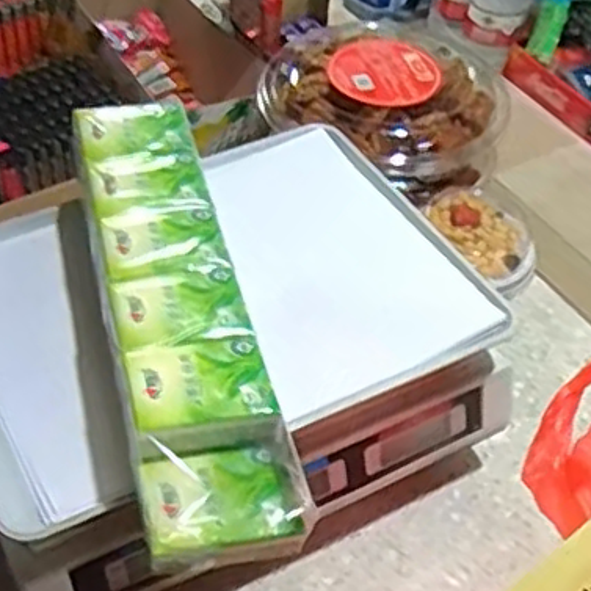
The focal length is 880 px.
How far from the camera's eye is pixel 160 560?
40.7 centimetres

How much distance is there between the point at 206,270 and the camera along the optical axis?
503 millimetres

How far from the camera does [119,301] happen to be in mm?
479

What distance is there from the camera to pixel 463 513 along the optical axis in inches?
24.05

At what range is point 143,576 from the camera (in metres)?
0.49

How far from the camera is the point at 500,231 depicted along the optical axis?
2.232 ft

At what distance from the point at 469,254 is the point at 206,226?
22.3 centimetres

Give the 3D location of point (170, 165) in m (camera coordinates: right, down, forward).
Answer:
(-0.081, -0.083, 0.563)

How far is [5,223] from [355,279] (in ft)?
0.81

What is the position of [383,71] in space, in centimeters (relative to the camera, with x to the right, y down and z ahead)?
(6.9, -18.5, 75.8)

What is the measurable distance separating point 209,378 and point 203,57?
54.8 centimetres

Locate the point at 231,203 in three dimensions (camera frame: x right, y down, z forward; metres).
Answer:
(-0.046, -0.063, 0.612)

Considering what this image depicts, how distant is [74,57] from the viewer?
0.78 meters

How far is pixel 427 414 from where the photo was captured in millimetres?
561

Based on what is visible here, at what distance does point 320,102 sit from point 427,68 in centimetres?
9.5

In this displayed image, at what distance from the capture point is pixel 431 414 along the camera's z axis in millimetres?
563

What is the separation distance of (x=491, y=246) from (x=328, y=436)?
0.22 meters
